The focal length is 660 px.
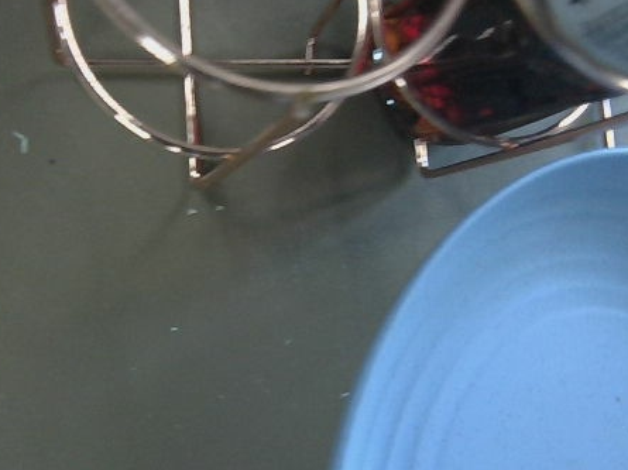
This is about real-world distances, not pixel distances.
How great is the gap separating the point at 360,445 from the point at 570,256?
0.094 metres

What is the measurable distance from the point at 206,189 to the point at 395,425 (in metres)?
0.105

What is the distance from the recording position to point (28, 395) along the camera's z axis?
0.210 metres

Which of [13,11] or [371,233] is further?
[371,233]

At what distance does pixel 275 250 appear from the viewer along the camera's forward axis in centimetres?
24.2

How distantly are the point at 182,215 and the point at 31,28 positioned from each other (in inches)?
3.22

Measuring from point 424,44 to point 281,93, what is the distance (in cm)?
3.6

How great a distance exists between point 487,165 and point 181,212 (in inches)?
5.11

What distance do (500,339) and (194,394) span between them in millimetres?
104

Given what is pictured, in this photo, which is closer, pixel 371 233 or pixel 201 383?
pixel 201 383

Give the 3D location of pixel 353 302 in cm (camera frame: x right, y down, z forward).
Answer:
(1.5, 2.6, 25.2)

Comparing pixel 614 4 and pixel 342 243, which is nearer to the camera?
pixel 614 4

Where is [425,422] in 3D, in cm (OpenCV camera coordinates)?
(3.2, 5.5, 19.5)

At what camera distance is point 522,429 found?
8.26 inches

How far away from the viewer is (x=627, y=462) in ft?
0.732

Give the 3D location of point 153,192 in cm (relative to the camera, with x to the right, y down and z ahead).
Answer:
(-5.7, -1.5, 22.9)

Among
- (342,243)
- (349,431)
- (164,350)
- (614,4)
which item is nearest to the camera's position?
(614,4)

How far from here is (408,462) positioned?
0.191 m

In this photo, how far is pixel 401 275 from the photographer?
10.24 inches

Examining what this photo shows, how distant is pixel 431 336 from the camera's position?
0.192 m

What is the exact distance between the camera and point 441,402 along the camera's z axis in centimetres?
19.8

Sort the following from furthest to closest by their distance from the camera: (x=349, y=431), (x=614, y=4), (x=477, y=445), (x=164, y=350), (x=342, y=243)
1. (x=342, y=243)
2. (x=164, y=350)
3. (x=477, y=445)
4. (x=349, y=431)
5. (x=614, y=4)

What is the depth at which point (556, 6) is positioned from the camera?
15.9 centimetres
